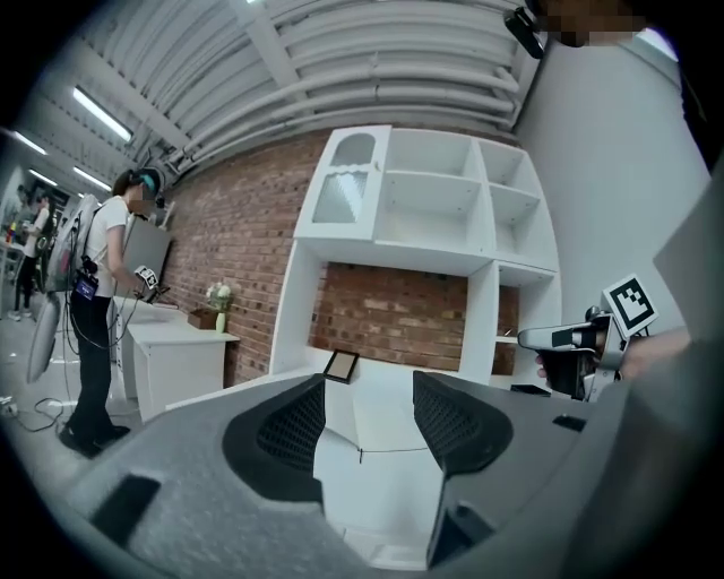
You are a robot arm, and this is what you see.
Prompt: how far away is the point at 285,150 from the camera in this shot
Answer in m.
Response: 1.166 m.

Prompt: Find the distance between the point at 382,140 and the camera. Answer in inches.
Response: 23.6 in.

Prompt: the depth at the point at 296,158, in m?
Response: 1.108 m.

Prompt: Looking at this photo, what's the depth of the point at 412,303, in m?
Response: 0.776 m.

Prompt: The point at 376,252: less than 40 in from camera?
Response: Yes.

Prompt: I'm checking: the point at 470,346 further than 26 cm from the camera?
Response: Yes.

